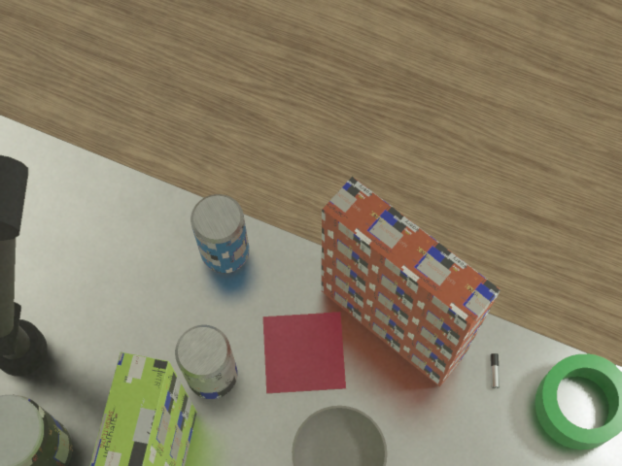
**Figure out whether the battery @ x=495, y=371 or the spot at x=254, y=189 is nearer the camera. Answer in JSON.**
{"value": "battery @ x=495, y=371"}

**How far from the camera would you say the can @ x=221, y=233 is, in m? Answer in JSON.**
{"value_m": 1.28}

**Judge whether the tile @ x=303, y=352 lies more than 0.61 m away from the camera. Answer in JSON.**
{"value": true}

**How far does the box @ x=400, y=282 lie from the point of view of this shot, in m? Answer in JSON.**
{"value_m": 1.11}

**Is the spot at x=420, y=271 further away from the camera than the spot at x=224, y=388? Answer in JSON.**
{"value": false}

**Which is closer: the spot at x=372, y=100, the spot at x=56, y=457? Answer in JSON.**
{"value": "spot at x=56, y=457"}

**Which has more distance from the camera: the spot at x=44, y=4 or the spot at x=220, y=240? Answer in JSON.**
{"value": "spot at x=44, y=4"}

